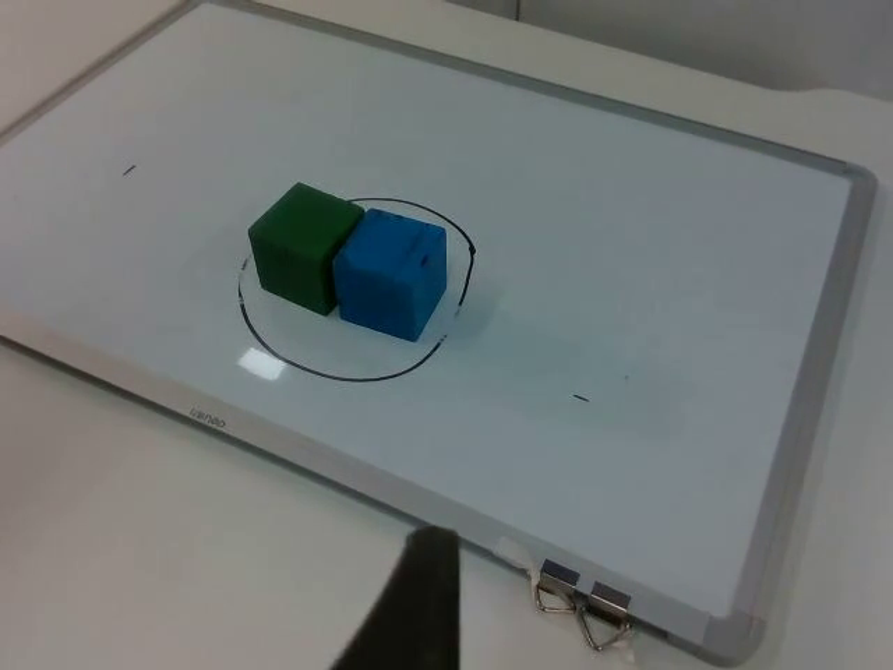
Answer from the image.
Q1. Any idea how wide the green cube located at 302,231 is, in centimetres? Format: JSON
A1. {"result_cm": 5.1}

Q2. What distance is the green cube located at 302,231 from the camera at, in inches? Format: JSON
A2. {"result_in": 19.1}

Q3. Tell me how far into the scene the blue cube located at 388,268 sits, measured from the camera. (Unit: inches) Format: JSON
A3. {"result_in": 18.3}

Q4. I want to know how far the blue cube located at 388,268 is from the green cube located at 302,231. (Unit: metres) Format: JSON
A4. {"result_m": 0.059}

